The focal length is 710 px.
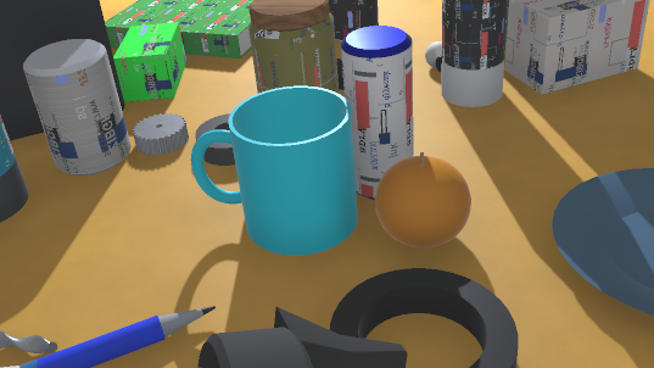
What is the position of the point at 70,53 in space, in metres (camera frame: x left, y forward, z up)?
(0.230, 0.617, 0.117)

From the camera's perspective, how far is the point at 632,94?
69.8cm

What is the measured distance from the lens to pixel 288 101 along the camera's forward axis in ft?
1.83

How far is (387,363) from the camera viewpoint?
34.0cm

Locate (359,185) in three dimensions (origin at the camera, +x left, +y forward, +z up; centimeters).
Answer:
(-2.7, 58.1, -0.1)

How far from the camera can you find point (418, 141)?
65.6cm

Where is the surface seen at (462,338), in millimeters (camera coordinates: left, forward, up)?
(-85, 456, -97)

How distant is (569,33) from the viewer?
26.94 inches

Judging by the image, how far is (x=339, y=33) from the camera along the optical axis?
85.1 centimetres

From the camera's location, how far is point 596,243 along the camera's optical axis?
511mm

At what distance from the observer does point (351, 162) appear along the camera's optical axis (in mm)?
525

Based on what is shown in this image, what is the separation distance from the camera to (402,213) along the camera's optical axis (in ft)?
1.63
